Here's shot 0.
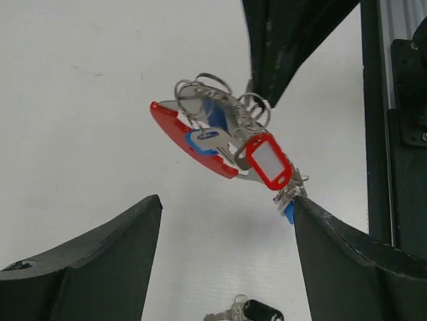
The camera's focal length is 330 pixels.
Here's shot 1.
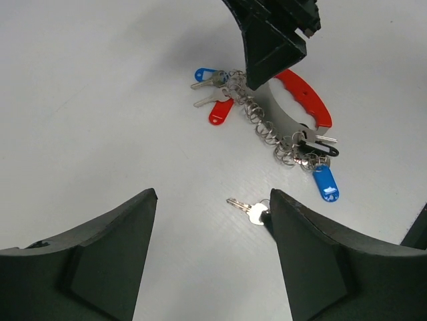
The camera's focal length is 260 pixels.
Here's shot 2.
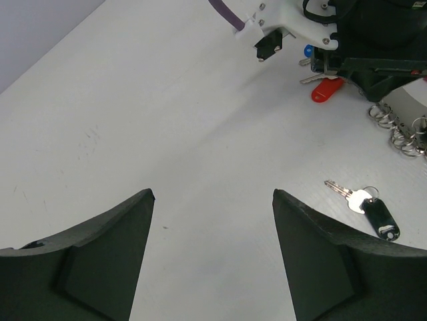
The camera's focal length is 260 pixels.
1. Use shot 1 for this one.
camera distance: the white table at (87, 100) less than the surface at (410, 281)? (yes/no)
No.
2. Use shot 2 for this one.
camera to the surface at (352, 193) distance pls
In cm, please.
29.3 cm.
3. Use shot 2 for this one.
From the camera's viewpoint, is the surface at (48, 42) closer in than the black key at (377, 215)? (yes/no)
No.
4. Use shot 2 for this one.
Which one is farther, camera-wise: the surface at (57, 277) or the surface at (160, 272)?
The surface at (160, 272).
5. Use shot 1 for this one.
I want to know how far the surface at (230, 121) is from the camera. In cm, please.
35.3 cm.
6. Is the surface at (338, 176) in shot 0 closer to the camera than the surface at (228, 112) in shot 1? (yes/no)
No.
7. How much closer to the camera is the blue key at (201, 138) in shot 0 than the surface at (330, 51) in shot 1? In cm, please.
16.5 cm.
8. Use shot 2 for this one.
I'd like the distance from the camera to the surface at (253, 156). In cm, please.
33.7 cm.
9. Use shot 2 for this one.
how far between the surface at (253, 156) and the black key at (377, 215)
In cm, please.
15.3 cm.
